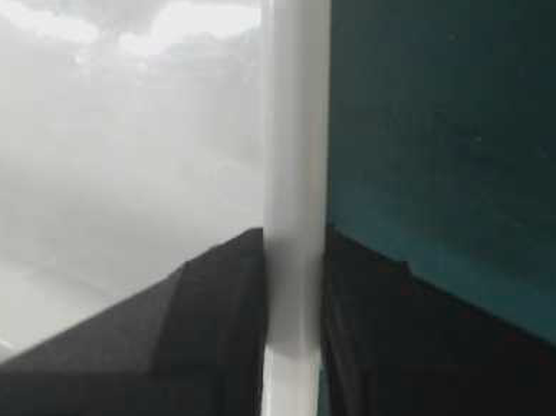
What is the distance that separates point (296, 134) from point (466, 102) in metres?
0.035

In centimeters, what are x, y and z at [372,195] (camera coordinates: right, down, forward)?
(1.8, -0.2, 17.4)

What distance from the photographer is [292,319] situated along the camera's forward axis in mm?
152

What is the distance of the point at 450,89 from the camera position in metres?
0.157

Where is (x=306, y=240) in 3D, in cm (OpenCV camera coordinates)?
(0.4, 0.5, 14.4)

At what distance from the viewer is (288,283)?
0.148 meters

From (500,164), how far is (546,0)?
29 millimetres

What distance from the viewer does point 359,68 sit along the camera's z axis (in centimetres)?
16.5

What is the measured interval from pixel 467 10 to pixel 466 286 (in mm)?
50

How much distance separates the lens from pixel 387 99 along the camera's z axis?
6.48 inches

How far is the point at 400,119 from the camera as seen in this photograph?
0.165 metres

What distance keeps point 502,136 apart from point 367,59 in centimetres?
2.7

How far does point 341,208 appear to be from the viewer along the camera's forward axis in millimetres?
179

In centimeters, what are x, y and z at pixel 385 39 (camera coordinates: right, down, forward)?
(1.8, -2.9, 16.0)

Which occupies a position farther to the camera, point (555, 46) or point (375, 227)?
point (375, 227)

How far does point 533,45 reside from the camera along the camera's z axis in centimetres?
14.6

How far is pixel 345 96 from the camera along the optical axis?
16.9cm

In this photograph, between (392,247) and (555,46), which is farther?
(392,247)
